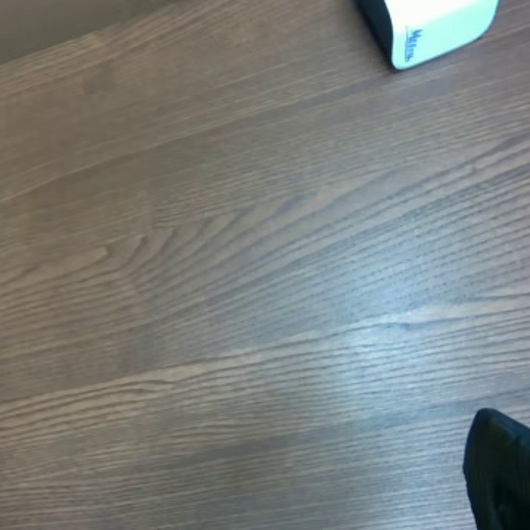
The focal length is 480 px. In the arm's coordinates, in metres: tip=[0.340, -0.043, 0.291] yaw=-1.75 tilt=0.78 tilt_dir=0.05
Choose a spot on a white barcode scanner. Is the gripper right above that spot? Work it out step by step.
White barcode scanner: at (421, 28)
Spot straight below the gripper: (286, 420)
Error right in the picture ≈ 0.125 m
Error up in the picture ≈ 0.308 m
Picture right, in the arm's axes = (cos(yaw), sin(yaw)) = (cos(-1.75), sin(-1.75)) = (-0.178, -0.984)
Picture up, in the arm's axes = (-sin(yaw), cos(yaw)) = (0.984, -0.178)
Move = error right × picture right + error up × picture up = 0.125 × (-0.178, -0.984) + 0.308 × (0.984, -0.178) = (0.281, -0.178) m
Target = tip + move = (0.340, -0.043) + (0.281, -0.178) = (0.621, -0.221) m
Distance to move = √(0.281² + (-0.178)²) = 0.333 m
Lined up (within 0.02 m)? 0.333 ≥ 0.02, so no
